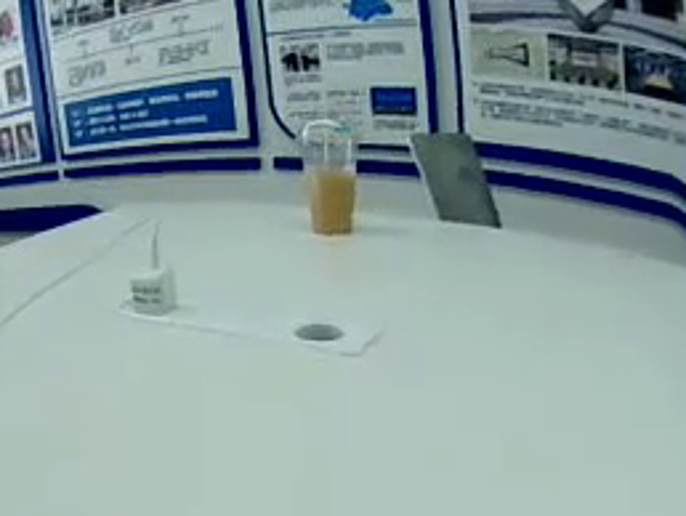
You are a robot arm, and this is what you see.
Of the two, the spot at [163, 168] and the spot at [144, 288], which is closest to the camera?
The spot at [144, 288]
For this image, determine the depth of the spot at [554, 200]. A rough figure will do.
2.0 m
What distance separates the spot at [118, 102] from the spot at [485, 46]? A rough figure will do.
1.7 m
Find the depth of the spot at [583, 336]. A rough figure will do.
0.5 m
